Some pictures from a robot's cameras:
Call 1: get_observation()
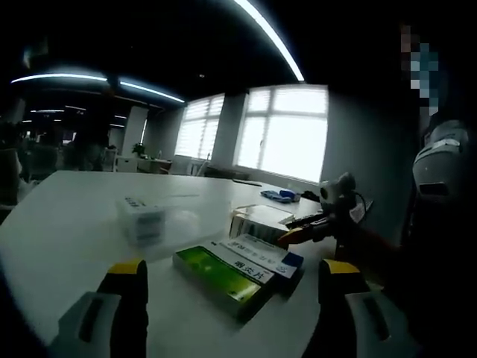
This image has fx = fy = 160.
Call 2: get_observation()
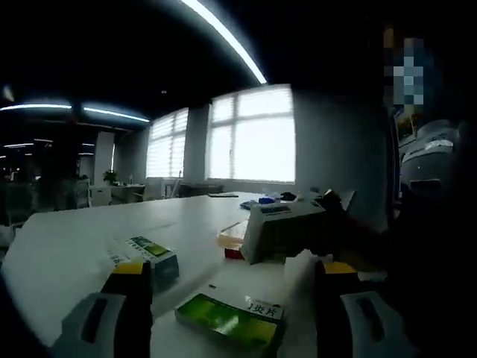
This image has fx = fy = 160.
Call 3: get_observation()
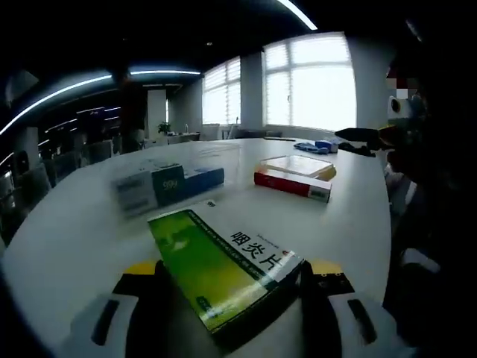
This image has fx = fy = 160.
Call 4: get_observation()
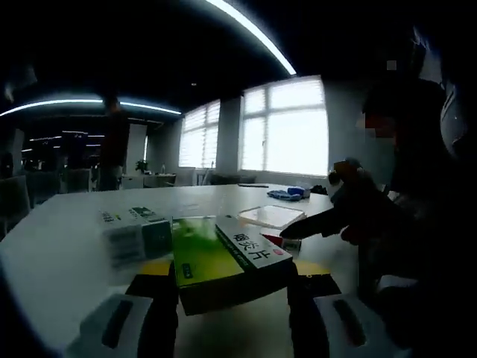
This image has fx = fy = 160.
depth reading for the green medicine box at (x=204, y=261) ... 9.2 cm
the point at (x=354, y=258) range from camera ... 21.5 cm
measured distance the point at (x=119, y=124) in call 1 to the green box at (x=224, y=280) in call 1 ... 646.7 cm
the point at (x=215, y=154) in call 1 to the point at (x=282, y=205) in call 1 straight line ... 292.3 cm
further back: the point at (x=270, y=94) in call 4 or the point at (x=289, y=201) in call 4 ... the point at (x=270, y=94) in call 4
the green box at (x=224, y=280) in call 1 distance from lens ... 16.0 cm
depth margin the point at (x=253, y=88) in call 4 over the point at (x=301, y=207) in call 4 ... 223.9 cm
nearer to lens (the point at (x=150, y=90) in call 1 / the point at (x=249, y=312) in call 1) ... the point at (x=249, y=312) in call 1
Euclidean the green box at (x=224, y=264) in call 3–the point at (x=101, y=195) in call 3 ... 33.3 cm
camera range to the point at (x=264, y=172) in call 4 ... 287.9 cm
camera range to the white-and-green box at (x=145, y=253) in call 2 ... 21.9 cm
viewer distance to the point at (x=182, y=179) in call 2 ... 362.4 cm
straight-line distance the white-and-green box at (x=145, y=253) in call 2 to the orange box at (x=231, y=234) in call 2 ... 28.8 cm
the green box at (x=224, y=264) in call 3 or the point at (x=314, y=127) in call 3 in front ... the green box at (x=224, y=264) in call 3
